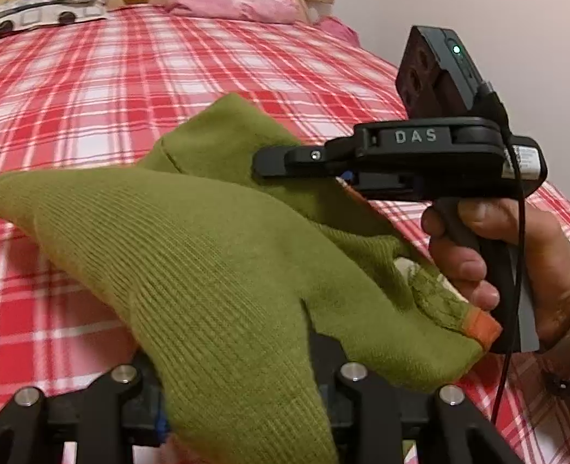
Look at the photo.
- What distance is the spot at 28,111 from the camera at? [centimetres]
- 36.6 cm from the camera.
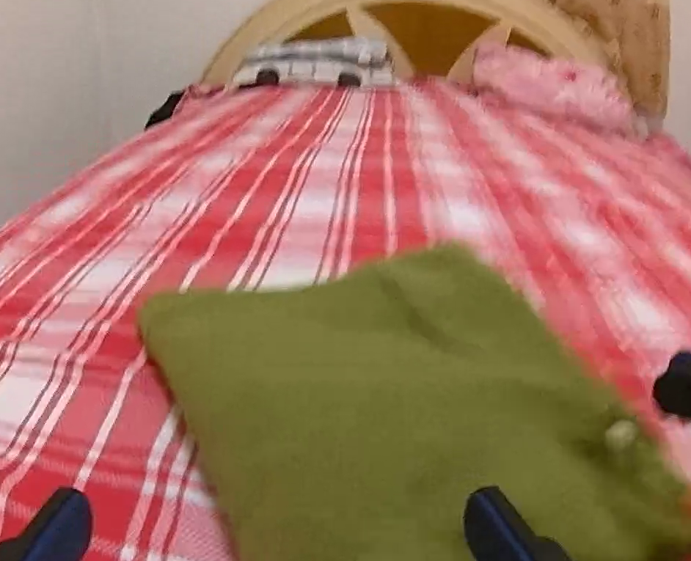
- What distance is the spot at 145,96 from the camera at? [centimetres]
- 183.3 cm from the camera.
